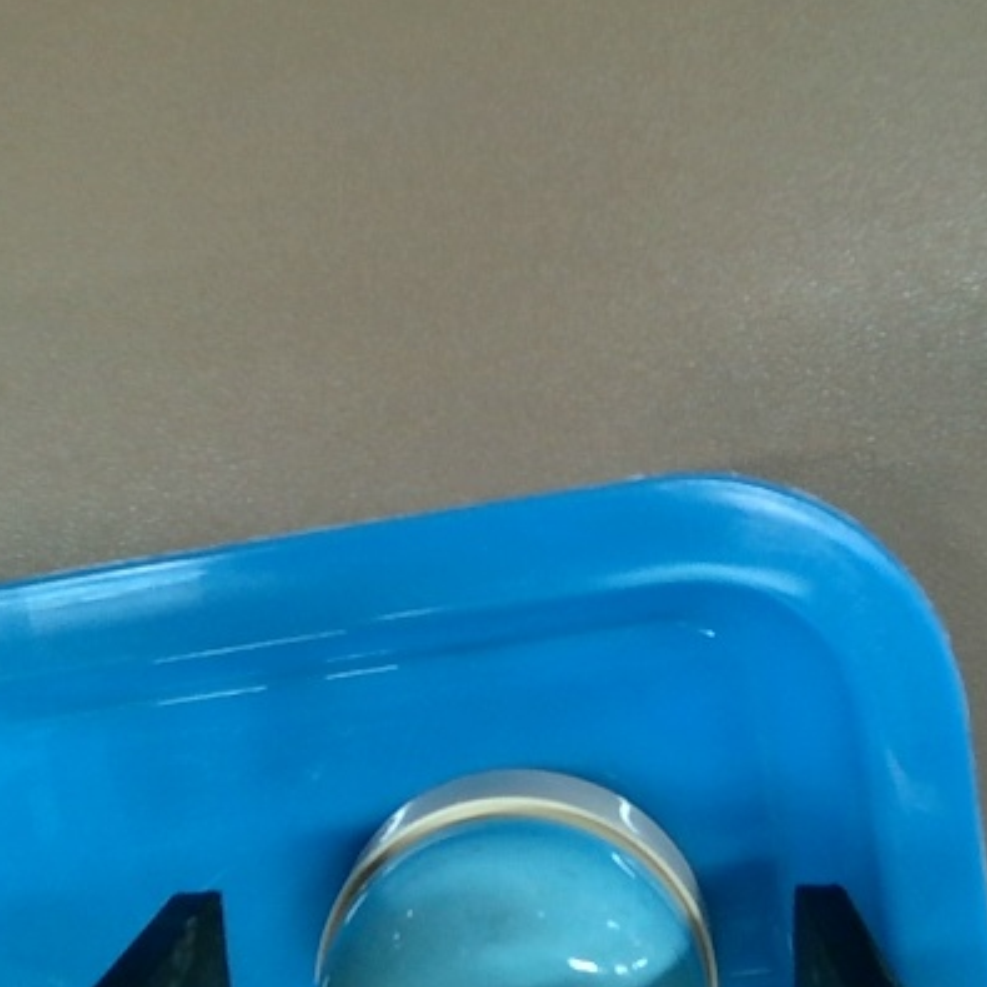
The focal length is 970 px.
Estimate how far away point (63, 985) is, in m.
0.166
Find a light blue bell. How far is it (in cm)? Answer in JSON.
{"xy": [518, 965], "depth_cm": 12.8}
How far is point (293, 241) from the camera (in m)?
0.157
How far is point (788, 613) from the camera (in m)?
0.129
